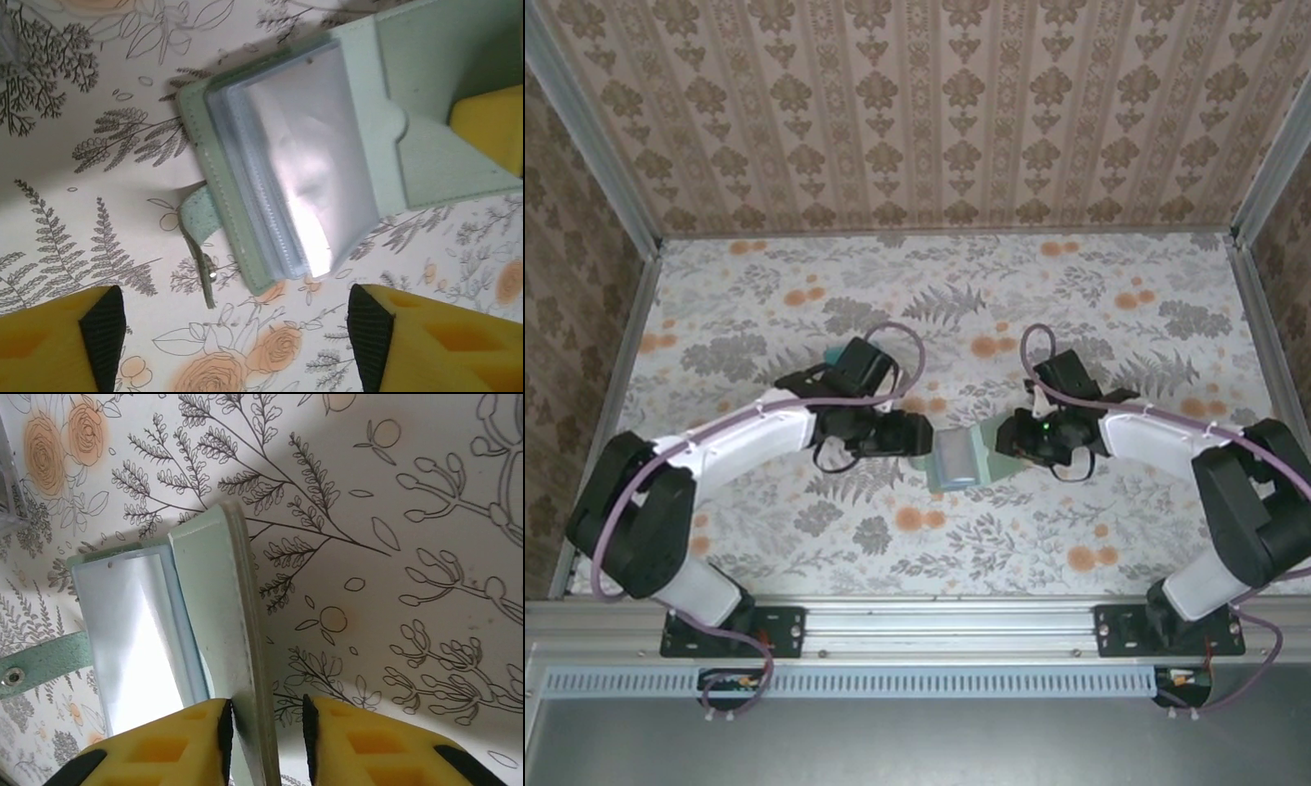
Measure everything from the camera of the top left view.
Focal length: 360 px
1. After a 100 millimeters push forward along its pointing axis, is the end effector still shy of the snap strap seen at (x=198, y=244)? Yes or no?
No.
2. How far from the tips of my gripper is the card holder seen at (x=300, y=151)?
3 inches.
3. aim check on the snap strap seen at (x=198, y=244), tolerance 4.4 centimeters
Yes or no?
Yes.
